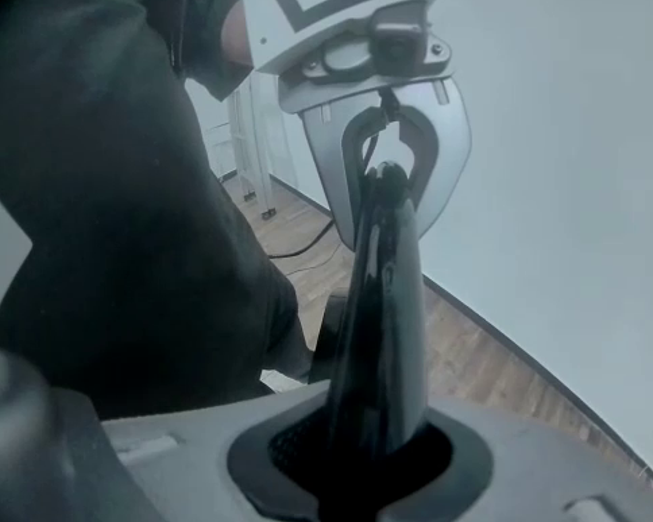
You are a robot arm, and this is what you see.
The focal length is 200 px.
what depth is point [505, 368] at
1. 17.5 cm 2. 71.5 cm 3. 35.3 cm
2
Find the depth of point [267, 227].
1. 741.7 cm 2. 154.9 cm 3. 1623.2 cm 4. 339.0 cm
2
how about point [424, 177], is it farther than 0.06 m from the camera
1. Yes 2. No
1
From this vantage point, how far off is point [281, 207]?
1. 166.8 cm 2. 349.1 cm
1
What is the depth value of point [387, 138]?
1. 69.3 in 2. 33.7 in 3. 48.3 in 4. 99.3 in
2
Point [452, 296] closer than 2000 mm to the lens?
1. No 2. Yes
2
